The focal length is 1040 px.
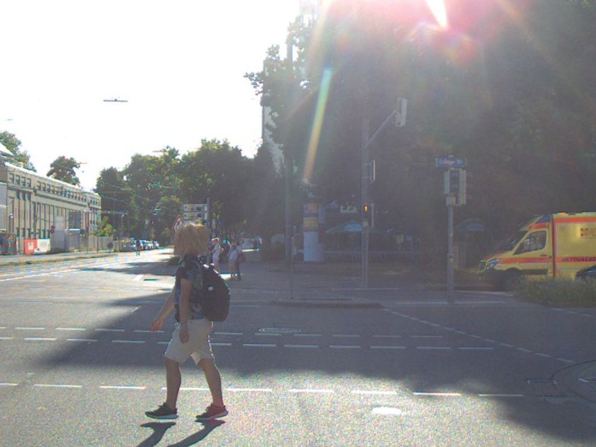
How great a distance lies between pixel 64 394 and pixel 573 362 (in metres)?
7.35

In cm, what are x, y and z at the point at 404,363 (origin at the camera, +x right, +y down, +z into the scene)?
(147, 184, 1431)

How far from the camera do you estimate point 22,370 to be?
41.3 feet

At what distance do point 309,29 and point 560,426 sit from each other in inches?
1717

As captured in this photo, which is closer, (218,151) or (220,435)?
(220,435)

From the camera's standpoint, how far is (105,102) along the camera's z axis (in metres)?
55.9

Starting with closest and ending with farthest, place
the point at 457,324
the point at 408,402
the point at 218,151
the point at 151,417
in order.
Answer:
the point at 151,417, the point at 408,402, the point at 457,324, the point at 218,151

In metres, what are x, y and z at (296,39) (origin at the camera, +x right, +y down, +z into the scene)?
(-0.07, -8.70, 51.89)

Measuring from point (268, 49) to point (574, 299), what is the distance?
3081 centimetres

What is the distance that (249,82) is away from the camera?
52.5 meters

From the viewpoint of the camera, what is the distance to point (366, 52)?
46783 millimetres

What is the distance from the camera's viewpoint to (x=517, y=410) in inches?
409

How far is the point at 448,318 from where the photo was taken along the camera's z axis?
21.6m

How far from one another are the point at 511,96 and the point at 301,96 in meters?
12.5

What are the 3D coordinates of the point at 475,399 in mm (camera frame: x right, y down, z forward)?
(1910, 1801, 11165)

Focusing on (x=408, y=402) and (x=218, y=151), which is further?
(x=218, y=151)

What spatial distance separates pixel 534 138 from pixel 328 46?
1308cm

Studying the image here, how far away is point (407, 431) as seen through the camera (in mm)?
9050

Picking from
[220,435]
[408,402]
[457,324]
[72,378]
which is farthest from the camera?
[457,324]

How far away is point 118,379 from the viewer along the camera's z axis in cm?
1210

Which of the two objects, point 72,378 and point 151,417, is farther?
point 72,378

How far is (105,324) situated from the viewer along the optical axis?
63.9 feet

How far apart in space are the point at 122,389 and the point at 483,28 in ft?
115
